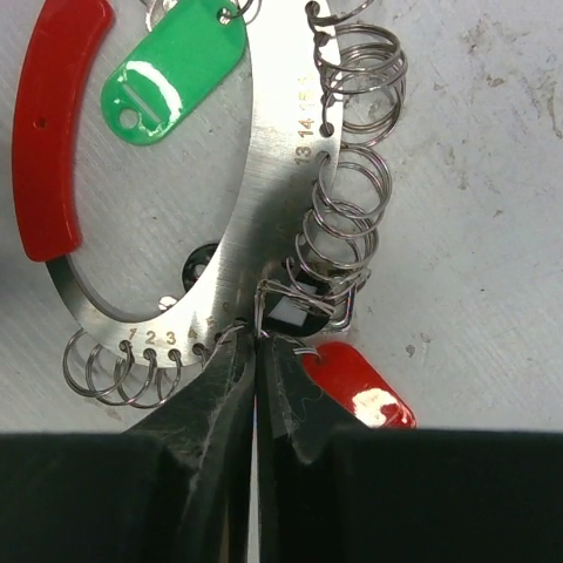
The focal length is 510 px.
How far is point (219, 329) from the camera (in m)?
0.166
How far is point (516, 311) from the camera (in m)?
0.165
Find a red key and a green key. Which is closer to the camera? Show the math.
Red key: at (346, 375), depth: about 16.8 cm
Green key: at (176, 65), depth: about 14.1 cm
Compare the depths: 14.1 < 16.8
Answer: green key
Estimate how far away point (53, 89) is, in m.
0.145
